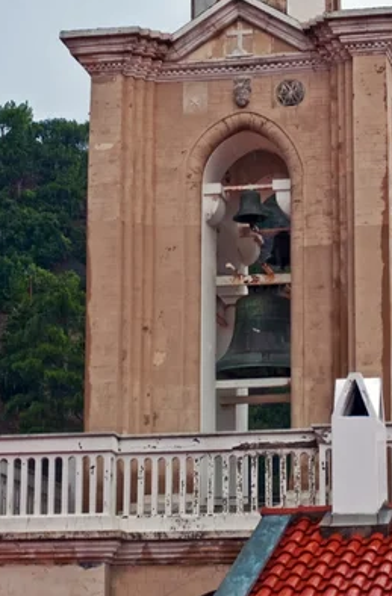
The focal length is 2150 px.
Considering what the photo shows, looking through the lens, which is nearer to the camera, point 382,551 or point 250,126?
point 382,551

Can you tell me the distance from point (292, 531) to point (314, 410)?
9.69ft

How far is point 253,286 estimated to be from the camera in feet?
68.9

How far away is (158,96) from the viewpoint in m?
21.1

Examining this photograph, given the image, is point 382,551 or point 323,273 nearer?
point 382,551

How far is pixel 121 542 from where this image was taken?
60.0ft

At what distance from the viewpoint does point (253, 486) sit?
59.7 ft

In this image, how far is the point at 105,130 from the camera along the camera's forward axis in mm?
20922

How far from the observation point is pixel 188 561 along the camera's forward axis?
1828 centimetres

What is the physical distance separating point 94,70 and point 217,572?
5.51m

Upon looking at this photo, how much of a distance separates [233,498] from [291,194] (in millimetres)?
3244

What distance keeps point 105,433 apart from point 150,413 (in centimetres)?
169

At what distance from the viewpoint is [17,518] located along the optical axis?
726 inches

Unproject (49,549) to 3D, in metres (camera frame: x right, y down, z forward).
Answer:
(-1.24, 2.13, 18.24)

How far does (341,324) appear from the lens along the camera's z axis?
20101 mm

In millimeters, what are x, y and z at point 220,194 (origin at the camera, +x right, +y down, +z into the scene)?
(234, -1004, 20809)

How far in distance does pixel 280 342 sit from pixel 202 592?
3369 mm

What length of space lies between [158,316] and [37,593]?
11.3 feet

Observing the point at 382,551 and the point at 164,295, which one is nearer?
the point at 382,551

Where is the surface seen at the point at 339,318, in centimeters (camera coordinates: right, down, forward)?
(135, 19, 2012)

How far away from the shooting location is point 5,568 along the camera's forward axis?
724 inches
